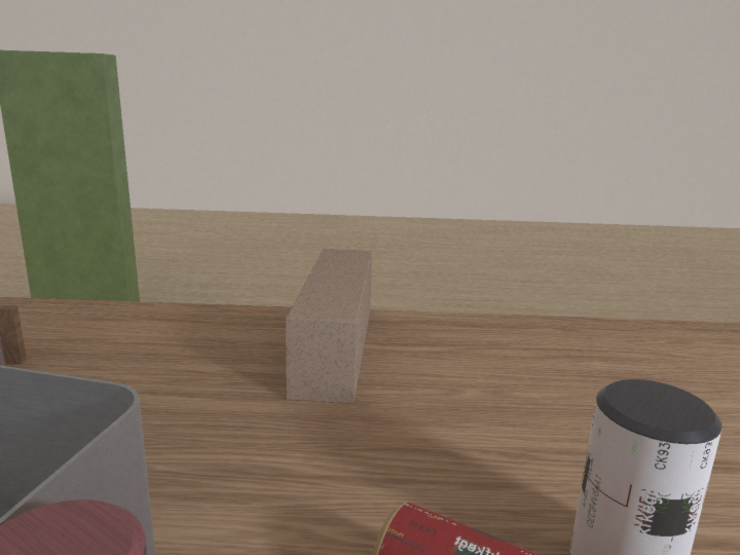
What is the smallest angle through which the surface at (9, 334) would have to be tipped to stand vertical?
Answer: about 0°
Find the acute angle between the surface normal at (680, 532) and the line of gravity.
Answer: about 90°
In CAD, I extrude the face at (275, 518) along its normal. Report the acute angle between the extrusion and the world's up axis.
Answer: about 0°
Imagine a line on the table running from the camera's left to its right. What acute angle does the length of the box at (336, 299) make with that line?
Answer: about 86°
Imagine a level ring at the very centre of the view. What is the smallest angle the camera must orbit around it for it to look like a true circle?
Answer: about 72°
